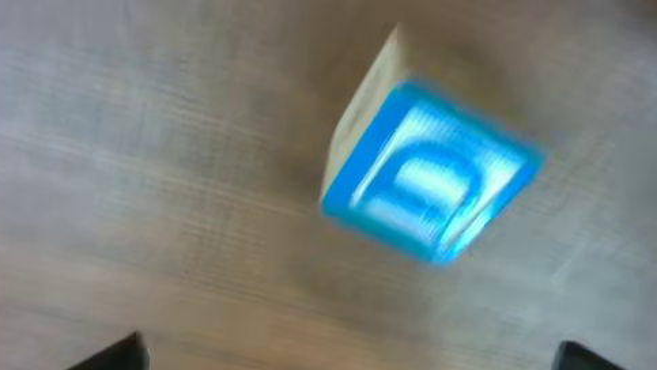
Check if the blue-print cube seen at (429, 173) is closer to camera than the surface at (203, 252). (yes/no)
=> yes
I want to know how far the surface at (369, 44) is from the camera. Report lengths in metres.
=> ~0.095 meters
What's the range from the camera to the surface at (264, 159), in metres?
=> ~0.115 meters
